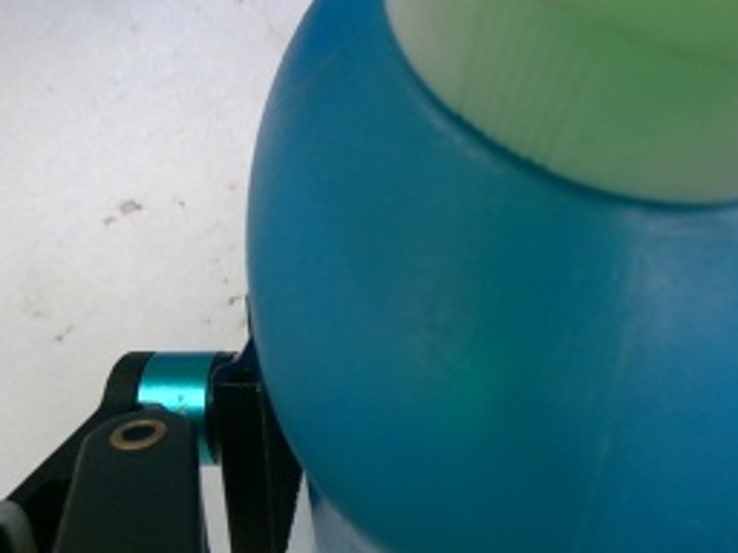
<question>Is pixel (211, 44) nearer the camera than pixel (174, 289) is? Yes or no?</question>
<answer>no</answer>
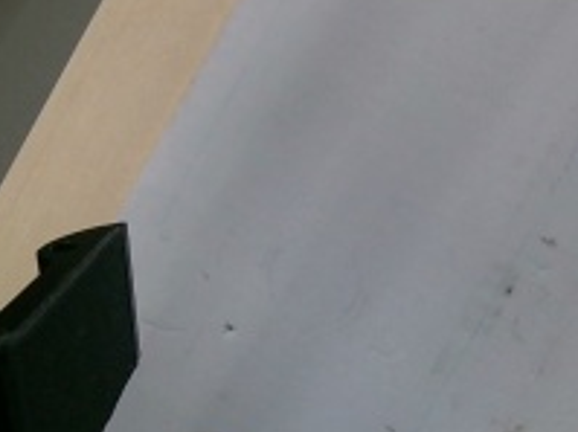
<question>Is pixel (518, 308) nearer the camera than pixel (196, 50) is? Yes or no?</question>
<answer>yes</answer>
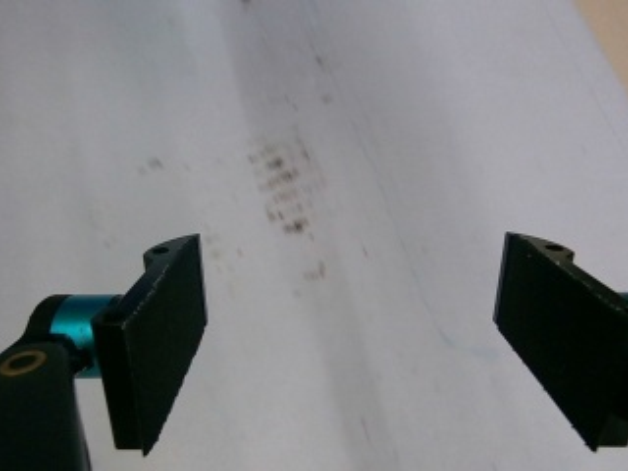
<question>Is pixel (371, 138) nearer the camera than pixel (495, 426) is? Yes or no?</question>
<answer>no</answer>
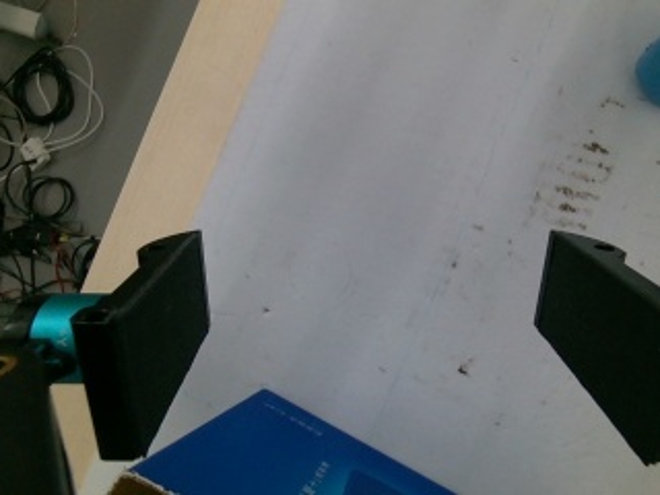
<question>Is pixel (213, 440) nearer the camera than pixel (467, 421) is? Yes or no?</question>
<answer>yes</answer>
